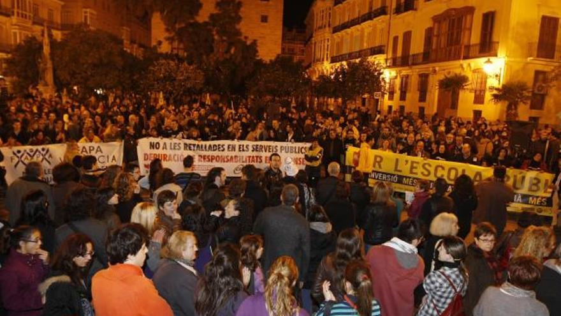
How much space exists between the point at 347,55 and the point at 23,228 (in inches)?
1850

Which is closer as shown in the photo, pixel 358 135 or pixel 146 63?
pixel 358 135

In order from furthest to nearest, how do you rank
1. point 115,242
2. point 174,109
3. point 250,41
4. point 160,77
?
point 250,41 → point 160,77 → point 174,109 → point 115,242

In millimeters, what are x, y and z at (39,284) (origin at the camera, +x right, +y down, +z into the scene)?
(-1863, 975, 3598)

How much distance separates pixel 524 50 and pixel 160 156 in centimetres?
2216

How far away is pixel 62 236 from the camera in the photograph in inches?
173

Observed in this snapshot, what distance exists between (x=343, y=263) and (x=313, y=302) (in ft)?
6.11

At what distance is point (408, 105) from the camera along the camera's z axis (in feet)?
115

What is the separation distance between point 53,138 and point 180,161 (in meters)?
3.38

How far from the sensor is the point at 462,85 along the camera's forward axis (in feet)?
87.7

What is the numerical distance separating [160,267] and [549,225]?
956 centimetres

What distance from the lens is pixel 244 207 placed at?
515 cm

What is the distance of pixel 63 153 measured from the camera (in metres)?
10.4

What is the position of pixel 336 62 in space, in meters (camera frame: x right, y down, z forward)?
(6.22, -10.55, 51.41)

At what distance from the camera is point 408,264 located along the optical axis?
4164mm

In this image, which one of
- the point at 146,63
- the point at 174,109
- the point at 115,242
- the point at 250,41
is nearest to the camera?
the point at 115,242

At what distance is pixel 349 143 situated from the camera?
1266 centimetres

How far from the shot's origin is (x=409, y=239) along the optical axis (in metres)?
4.27

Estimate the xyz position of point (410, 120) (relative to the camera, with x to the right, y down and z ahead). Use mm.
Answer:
(6356, -1811, 22828)

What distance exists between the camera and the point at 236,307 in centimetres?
323

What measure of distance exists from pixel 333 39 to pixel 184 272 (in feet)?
172

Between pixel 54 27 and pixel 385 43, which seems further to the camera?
pixel 54 27

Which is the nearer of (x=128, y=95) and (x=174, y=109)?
(x=174, y=109)
